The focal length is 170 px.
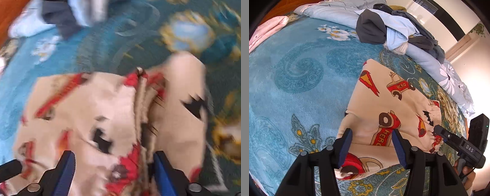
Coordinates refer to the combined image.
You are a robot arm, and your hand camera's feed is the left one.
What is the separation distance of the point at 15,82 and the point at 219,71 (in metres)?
0.518

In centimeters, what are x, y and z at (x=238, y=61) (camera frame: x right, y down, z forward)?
(11.9, -3.8, 14.1)

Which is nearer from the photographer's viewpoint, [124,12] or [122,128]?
[122,128]

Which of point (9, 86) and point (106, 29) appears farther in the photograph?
point (9, 86)

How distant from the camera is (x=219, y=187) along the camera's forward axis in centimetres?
9.9

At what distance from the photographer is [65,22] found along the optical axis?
339mm

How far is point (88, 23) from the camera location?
0.962 ft

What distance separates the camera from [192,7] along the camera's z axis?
0.221 m

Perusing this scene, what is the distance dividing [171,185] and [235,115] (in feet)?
0.289

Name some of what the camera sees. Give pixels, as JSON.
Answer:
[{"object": "cream cartoon-print garment", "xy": [112, 130]}]

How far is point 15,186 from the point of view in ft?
0.555

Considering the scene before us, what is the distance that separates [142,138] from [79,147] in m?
0.064

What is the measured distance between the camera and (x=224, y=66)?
0.148m

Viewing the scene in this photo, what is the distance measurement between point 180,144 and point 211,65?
93 millimetres

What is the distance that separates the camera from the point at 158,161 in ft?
0.326

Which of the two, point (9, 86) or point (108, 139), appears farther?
point (9, 86)

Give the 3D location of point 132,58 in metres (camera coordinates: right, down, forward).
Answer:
(0.016, -0.051, 0.225)

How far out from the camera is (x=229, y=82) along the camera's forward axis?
0.138 metres
